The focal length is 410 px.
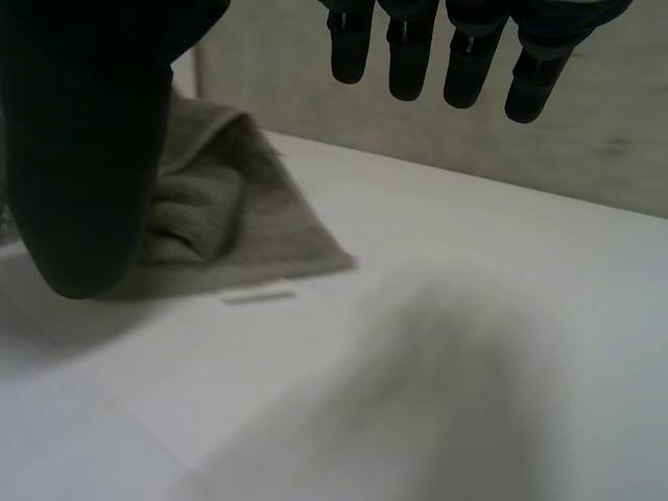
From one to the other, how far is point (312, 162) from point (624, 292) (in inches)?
15.97

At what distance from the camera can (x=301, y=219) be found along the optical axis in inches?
15.01

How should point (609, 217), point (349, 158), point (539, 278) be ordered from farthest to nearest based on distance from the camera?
point (349, 158) > point (609, 217) > point (539, 278)

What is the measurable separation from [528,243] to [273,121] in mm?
562

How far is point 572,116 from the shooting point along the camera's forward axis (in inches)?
19.98

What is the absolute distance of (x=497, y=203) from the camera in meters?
0.490

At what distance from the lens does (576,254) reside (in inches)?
14.63

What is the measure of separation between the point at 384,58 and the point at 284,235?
40.6 cm

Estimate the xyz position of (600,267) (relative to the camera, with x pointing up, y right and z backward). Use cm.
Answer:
(-1.8, 23.1, -34.8)

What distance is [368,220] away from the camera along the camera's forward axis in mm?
398

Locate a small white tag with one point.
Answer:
(258, 297)

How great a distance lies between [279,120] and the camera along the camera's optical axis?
2.587 feet

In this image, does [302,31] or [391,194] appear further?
[302,31]

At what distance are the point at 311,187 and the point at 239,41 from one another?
0.468m

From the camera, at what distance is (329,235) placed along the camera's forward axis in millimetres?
359

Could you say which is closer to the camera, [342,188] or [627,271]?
[627,271]

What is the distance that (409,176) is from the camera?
0.560m

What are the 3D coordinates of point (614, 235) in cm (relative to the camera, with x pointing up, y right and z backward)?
(1.2, 29.5, -42.3)
